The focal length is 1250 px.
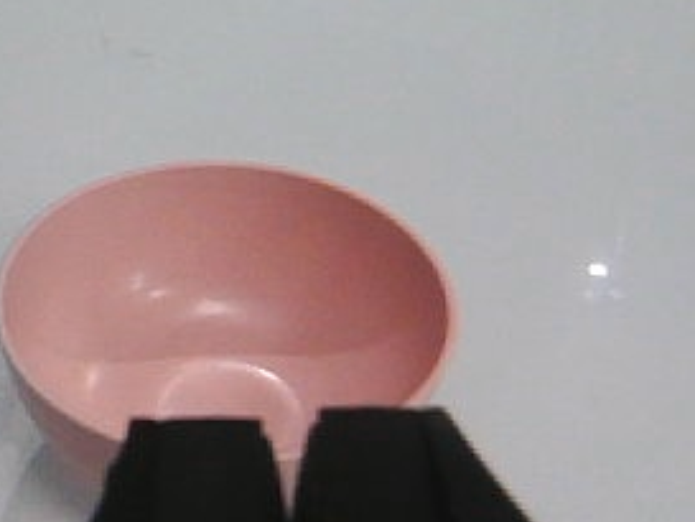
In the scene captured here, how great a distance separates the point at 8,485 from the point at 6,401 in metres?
0.035

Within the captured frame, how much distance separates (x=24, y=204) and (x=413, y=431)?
15.60 inches

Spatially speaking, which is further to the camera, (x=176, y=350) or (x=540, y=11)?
(x=540, y=11)

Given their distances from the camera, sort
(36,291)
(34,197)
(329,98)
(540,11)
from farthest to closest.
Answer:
(540,11)
(329,98)
(34,197)
(36,291)

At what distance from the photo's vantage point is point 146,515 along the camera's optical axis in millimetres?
93

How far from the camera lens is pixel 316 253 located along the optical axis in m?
0.415

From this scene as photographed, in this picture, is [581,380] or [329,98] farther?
[329,98]

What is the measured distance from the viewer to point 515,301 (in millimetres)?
468

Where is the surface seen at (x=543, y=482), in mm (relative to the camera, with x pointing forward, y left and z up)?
(400, -60, -68)

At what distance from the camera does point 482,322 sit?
17.99 inches

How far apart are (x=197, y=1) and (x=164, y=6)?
1.8cm

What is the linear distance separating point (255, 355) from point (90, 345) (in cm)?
5.5

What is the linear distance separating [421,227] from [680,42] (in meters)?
0.231

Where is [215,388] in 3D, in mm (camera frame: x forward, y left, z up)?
(400, 42, -40)

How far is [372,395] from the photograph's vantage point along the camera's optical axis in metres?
0.390

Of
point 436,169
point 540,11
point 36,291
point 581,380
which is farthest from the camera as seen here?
point 540,11

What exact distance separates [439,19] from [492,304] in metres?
0.227

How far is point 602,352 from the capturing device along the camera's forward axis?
452mm

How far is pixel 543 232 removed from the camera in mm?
505

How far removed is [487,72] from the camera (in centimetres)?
60.5

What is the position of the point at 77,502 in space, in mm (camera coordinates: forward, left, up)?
(370, 79, -71)

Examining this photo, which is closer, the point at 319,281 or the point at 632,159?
the point at 319,281

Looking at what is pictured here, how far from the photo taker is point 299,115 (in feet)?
1.822
